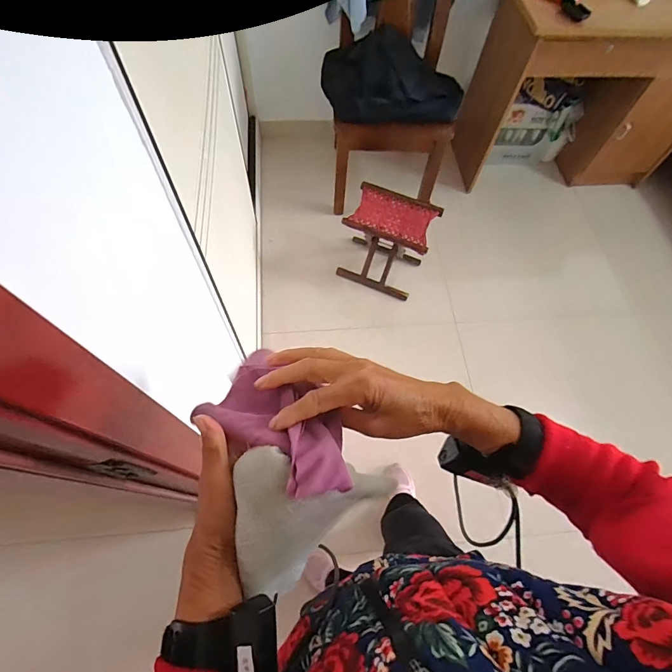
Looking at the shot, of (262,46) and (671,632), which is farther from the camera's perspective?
(262,46)

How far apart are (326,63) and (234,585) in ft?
5.867

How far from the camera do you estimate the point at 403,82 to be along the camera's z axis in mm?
1391

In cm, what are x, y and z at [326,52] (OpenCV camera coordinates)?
(-4.0, -115.0, 158.1)

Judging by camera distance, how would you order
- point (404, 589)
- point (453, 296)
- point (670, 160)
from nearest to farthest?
point (404, 589), point (453, 296), point (670, 160)

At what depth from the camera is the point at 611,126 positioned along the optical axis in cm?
173.7

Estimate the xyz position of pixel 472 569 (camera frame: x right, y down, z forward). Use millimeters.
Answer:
(97, 166, 277)

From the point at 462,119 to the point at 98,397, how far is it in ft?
6.652

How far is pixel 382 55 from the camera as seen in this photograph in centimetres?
139.9

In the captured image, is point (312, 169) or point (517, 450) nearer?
point (517, 450)

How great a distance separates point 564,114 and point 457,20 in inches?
25.04

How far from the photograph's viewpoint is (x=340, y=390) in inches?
12.43

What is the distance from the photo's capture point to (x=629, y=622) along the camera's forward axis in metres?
0.190

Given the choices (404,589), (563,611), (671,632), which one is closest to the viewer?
(671,632)

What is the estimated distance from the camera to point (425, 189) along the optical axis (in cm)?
170.3

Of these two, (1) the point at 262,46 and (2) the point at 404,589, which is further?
(1) the point at 262,46

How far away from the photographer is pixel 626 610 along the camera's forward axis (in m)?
0.198

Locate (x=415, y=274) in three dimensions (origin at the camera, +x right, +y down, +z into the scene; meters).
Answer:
(0.326, -0.255, 1.608)

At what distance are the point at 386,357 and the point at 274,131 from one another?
4.042 feet

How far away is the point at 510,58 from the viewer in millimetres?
1450

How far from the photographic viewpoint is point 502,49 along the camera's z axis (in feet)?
4.925

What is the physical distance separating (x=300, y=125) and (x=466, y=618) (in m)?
2.005

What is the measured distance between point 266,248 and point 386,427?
1.475m
